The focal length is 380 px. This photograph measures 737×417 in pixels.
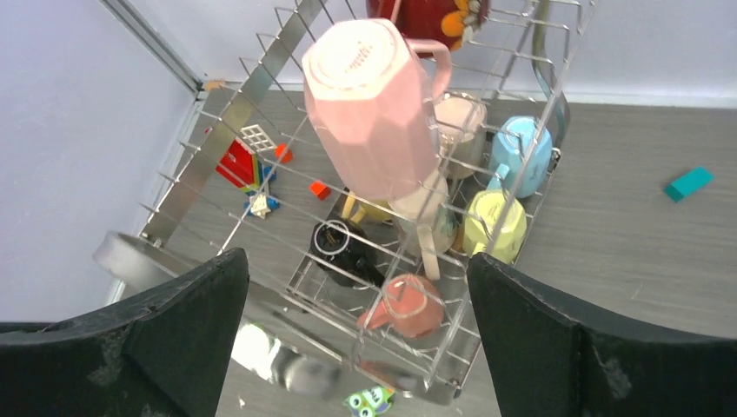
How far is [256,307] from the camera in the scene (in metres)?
0.257

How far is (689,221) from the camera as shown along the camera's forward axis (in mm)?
540

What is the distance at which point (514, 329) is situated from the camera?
104mm

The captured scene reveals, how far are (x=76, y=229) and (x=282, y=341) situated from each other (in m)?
0.728

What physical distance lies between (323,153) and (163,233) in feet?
1.485

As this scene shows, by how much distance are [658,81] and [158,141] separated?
3.236 ft

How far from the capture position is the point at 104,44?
712 millimetres

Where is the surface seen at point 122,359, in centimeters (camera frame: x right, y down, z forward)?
(-4.7, 2.8, 7.2)

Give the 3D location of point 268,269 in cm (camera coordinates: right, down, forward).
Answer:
(-17.0, 10.1, 67.2)

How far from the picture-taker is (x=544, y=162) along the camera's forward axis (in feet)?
1.619

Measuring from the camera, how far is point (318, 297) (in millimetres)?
632

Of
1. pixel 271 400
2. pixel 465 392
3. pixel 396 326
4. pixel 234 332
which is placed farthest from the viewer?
pixel 271 400

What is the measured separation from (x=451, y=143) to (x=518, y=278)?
0.409 m

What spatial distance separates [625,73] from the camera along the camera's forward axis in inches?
23.83

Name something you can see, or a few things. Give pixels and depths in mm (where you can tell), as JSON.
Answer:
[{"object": "faceted pale pink cup", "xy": [374, 114], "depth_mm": 207}, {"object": "light blue cup", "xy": [520, 155]}]

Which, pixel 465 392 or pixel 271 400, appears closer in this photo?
pixel 465 392

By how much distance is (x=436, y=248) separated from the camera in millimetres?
526
